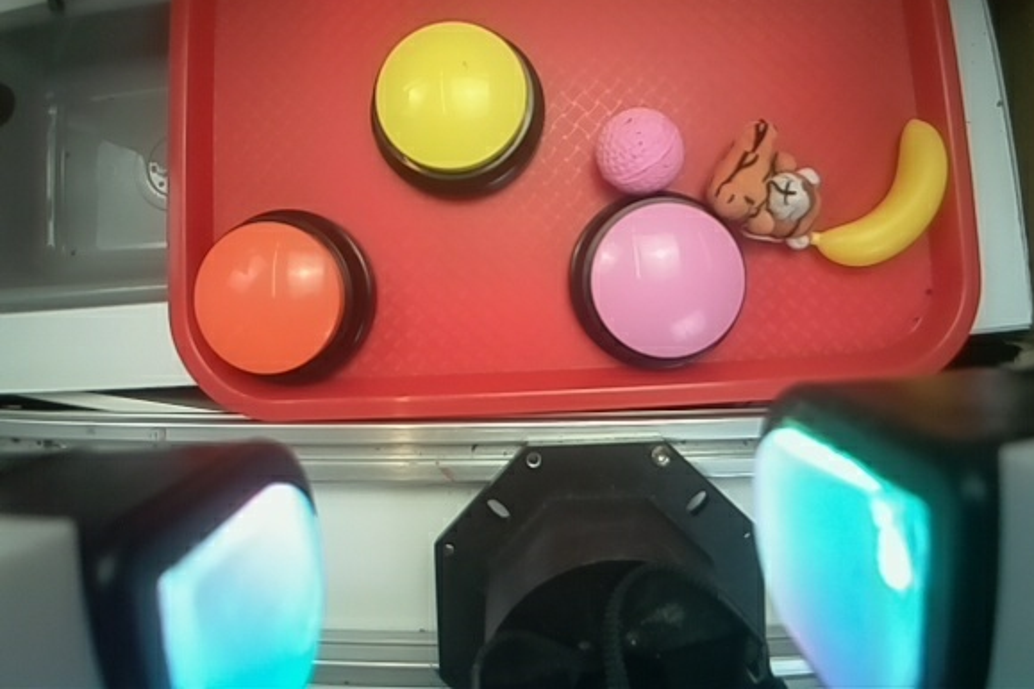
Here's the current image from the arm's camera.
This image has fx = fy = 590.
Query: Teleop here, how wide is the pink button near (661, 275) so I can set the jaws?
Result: 7.1 cm
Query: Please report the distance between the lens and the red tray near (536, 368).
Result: 29.6 cm
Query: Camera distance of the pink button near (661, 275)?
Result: 26.7 cm
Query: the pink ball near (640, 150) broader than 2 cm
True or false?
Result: True
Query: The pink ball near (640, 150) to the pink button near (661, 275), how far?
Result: 5.8 cm
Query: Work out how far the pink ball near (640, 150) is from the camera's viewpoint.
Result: 26.7 cm
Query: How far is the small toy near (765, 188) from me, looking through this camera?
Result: 27.4 cm
